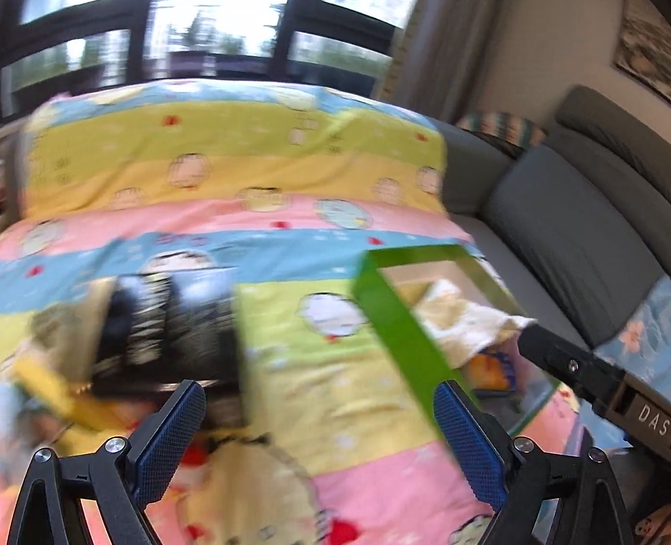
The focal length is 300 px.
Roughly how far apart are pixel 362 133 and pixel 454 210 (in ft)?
1.240

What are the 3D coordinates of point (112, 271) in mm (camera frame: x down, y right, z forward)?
(-9, -297, 315)

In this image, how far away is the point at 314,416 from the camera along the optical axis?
26.0cm

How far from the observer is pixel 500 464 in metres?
0.059

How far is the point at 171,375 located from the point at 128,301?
3.20 inches

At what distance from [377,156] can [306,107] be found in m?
0.189

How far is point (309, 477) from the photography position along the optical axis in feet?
0.697

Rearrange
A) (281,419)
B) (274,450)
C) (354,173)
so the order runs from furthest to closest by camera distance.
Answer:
(354,173), (281,419), (274,450)

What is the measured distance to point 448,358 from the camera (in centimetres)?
27.0

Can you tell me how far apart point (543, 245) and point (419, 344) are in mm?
621

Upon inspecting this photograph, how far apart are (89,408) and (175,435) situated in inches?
6.13

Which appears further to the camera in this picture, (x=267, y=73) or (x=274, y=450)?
(x=267, y=73)

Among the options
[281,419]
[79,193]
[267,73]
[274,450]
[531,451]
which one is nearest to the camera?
[531,451]

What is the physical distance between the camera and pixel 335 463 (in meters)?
0.228

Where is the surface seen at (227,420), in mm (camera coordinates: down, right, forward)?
(117, -86, 203)

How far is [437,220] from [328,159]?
0.943ft

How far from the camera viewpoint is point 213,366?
17.9 centimetres

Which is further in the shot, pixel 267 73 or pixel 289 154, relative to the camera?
pixel 267 73

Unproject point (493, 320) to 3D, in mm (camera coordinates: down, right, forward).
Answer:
(49, 174, 289)

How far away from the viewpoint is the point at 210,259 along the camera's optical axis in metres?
0.375

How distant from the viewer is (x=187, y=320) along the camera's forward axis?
199 millimetres

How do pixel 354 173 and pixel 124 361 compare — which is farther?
pixel 354 173

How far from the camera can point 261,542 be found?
155 millimetres
